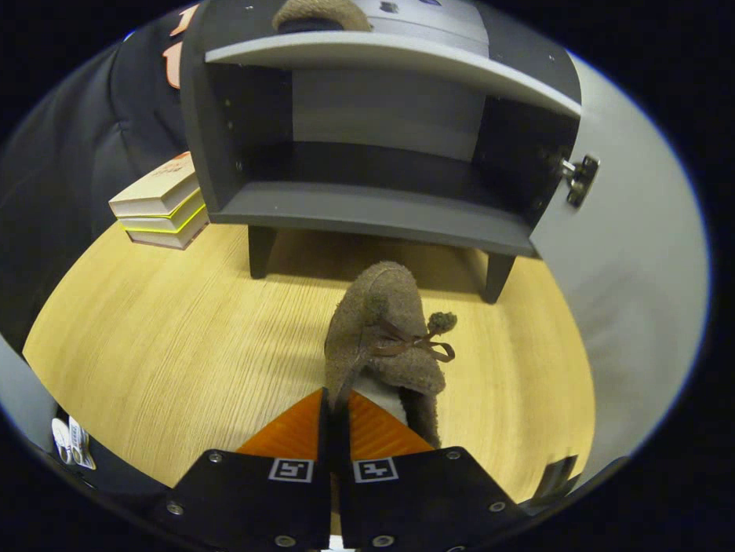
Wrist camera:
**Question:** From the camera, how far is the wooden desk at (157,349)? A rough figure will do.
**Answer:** About 8 in from the camera.

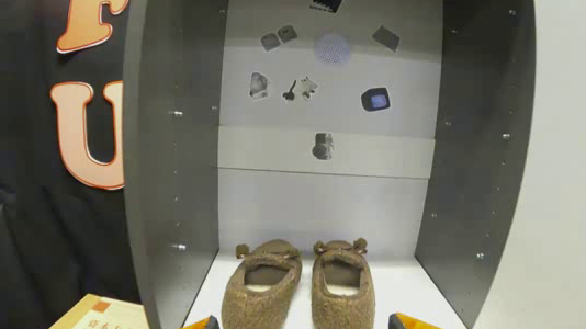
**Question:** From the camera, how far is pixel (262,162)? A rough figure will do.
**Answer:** About 23 in from the camera.

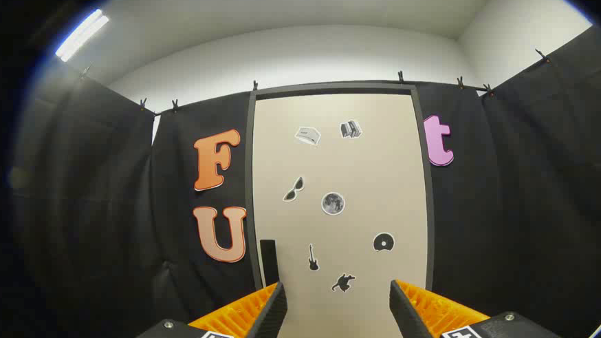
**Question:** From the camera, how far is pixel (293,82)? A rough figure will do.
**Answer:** About 49 in from the camera.

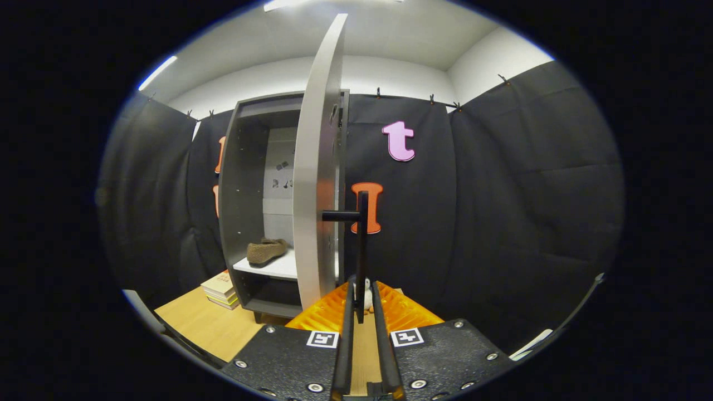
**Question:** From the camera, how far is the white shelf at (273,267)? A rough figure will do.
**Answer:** About 19 in from the camera.

